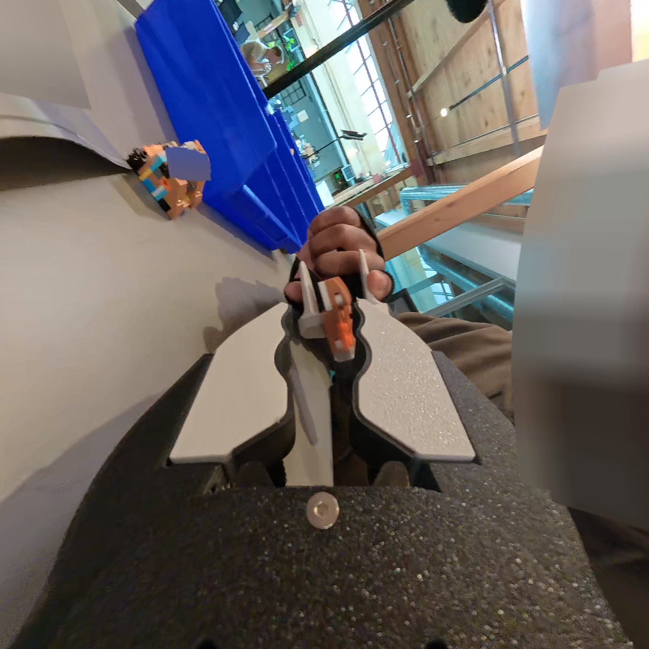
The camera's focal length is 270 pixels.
In this image, the depth of the plain pale grey table located at [105, 298] is roughly 14.3 cm.
The range from the camera to the big blue bin located at [210, 116] is 30.3 cm.
Of the curved pale sheet located at [57, 127] and the spot at [217, 52], the shallower in depth is the curved pale sheet located at [57, 127].
